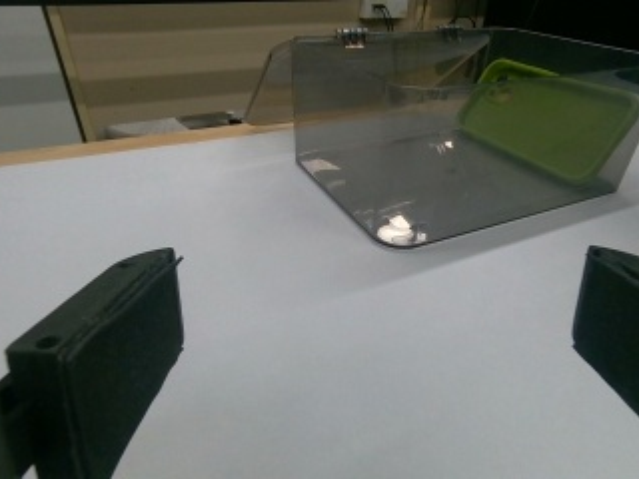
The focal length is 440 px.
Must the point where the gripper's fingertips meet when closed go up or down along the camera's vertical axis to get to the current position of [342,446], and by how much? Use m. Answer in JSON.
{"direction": "down", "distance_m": 0.069}

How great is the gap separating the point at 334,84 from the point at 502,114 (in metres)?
0.102

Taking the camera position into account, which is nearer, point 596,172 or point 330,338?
point 330,338

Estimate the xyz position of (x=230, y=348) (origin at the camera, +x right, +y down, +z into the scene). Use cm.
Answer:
(-4.1, 5.0, 19.9)

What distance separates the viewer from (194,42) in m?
1.270

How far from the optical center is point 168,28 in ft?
4.013

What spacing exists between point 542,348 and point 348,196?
0.147m

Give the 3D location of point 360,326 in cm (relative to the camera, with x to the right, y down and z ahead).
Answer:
(2.0, 4.2, 21.1)

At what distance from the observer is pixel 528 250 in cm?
26.7

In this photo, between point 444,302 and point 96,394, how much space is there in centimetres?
19.0

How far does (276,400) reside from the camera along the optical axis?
177 millimetres

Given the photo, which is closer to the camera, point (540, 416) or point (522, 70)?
point (540, 416)

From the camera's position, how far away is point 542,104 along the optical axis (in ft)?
0.817

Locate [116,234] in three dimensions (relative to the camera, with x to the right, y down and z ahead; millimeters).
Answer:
(-128, -3, 278)

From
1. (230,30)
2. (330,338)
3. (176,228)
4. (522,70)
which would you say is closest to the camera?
(330,338)

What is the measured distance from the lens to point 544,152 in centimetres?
27.2

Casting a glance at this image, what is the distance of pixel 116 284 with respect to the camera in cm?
7.8

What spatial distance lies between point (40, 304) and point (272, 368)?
12.7cm

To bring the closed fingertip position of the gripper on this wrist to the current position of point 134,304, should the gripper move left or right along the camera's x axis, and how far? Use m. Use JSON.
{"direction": "left", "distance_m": 0.044}

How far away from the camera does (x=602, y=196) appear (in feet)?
1.082

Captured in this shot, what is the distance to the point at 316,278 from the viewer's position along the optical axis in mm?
243

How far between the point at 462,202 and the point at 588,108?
0.103 metres

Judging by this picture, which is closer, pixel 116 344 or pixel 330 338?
pixel 116 344

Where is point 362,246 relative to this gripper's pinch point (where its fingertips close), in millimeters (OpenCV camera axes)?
(14, -3, 156)

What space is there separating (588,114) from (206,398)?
27.9cm

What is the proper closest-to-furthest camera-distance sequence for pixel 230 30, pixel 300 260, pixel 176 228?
pixel 300 260
pixel 176 228
pixel 230 30

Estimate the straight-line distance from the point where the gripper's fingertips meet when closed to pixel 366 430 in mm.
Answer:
84
